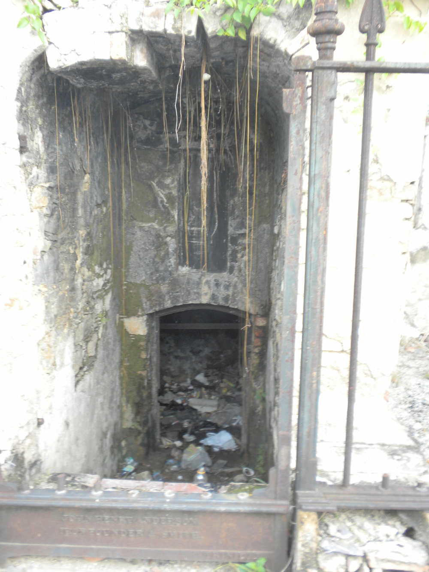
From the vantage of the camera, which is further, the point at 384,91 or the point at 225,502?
the point at 384,91

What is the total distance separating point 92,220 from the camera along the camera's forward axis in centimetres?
295

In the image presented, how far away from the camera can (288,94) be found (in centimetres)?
146

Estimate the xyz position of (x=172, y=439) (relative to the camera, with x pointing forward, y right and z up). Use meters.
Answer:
(4.21, -0.47, -1.70)

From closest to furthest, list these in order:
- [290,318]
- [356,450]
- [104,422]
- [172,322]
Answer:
[290,318]
[356,450]
[104,422]
[172,322]

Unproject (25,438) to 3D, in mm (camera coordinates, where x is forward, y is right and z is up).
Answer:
(2090, -1043, -841)

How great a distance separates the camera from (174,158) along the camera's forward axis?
11.3ft

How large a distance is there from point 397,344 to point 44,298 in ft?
7.02

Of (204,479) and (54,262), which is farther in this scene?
(204,479)

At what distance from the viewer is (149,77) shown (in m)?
2.34

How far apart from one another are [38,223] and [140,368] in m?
1.88

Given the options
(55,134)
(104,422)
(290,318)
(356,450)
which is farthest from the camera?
(104,422)

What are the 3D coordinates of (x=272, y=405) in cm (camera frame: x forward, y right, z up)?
(304, 46, -96)

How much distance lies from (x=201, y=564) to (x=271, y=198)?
266 centimetres

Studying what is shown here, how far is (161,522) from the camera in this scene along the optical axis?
1.70 meters

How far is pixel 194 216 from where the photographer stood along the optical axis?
11.6 feet

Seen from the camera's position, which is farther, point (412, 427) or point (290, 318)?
point (412, 427)

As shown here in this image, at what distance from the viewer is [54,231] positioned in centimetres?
240

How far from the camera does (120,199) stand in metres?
3.45

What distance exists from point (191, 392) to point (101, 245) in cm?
301

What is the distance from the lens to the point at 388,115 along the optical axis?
2104 mm

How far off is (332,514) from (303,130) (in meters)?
1.66

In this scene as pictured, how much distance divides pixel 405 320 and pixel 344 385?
1.76 m
